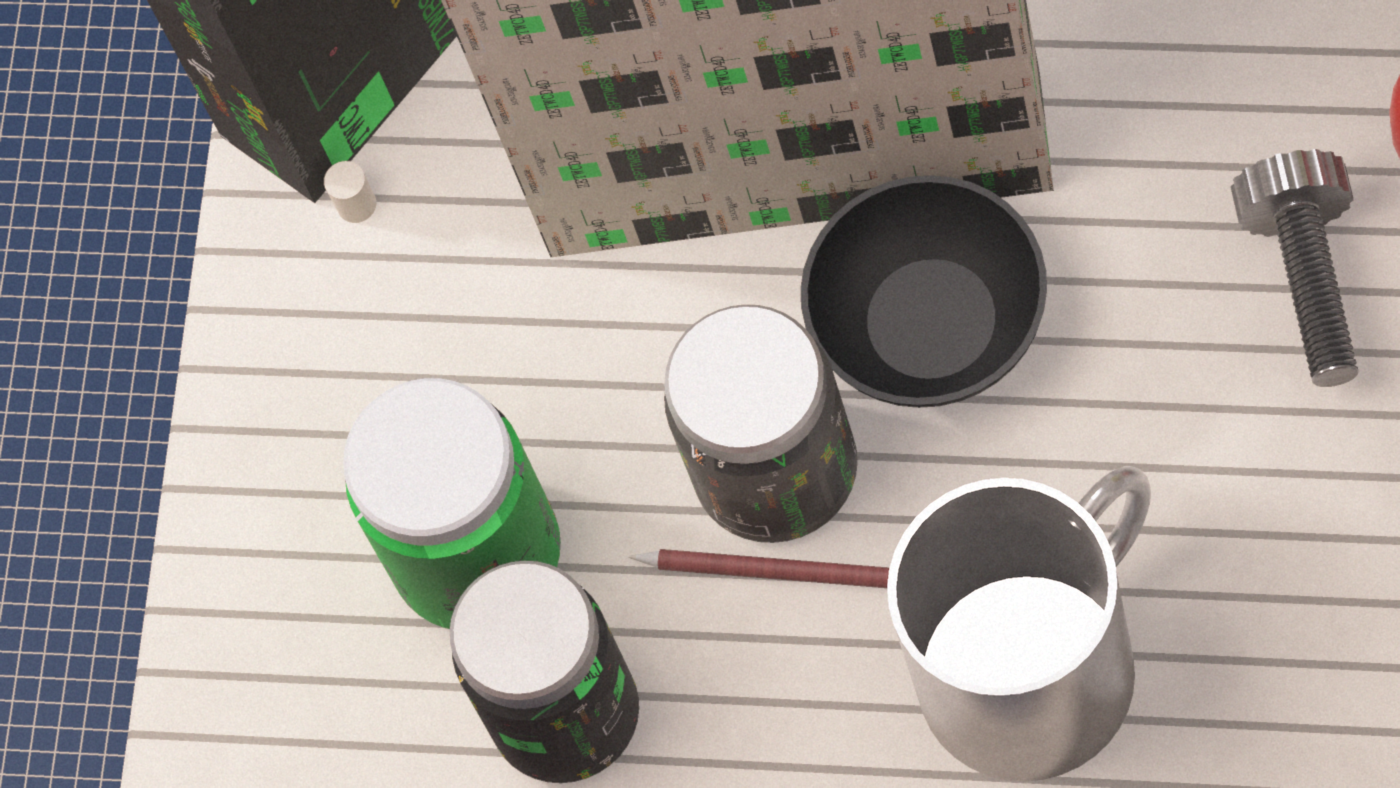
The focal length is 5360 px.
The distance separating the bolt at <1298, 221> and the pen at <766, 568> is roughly 0.26 m.
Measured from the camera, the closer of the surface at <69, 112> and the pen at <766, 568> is the pen at <766, 568>.
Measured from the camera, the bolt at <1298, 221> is 2.19 m away.
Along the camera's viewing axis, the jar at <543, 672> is 2.08 m out.
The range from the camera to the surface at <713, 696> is 2.18 m.
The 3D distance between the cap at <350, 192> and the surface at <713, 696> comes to 0.27 m.
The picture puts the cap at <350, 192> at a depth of 2.26 m.
